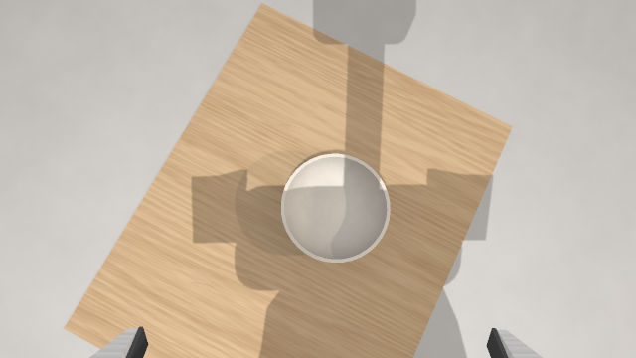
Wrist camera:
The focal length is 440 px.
Question: Which is nearer to us in this shot, pixel (554, 95) or pixel (146, 318)?
A. pixel (146, 318)
B. pixel (554, 95)
Answer: A. pixel (146, 318)

Question: What distance separates the bowl located at (335, 208) from the camera?
A. 120mm
B. 404mm
C. 65mm
D. 220mm
Answer: B. 404mm

Question: camera to pixel (44, 115) distance pls
A. 811mm
B. 412mm
C. 293mm
D. 578mm
Answer: B. 412mm

Question: distance from camera to pixel (192, 203)?
A. 402mm
B. 581mm
Answer: A. 402mm

Question: How far apart are pixel (289, 159) and the bowl located at (335, 208) in real space, point to point?
A. 95mm
B. 63mm
Answer: B. 63mm

Question: How far is pixel (554, 95) from pixel (44, 115)?
A. 497mm
B. 261mm
C. 137mm
Answer: A. 497mm

Question: How far away does pixel (323, 330) sit from the point where this was shot?
A. 621mm
B. 1000mm
C. 240mm
D. 386mm
Answer: D. 386mm

